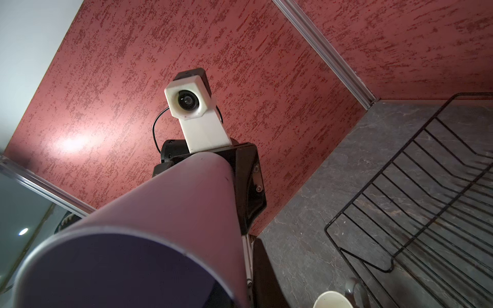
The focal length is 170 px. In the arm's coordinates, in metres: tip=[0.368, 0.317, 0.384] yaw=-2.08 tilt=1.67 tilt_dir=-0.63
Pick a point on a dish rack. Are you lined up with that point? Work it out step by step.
Dish rack: pixel (416, 218)
Spot straight below the gripper: (241, 248)
Gap right in the image ≈ 0.116 m
Gap up in the image ≈ 0.209 m
Image right, in the arm's axes = (cos(yaw), sin(yaw)) = (cos(-2.08), sin(-2.08)) = (-0.487, -0.873)
Image up, in the arm's axes = (-sin(yaw), cos(yaw)) = (0.873, -0.487)
Move = gap right × image right + gap up × image up = 0.116 × (-0.487, -0.873) + 0.209 × (0.873, -0.487) = (0.126, -0.203) m
New position = tip + move = (0.368, 0.317) + (0.126, -0.203) = (0.494, 0.114) m
Length of the move = √(0.126² + (-0.203)²) = 0.239 m
Lined up (within 0.02 m)? 0.239 ≥ 0.02, so no
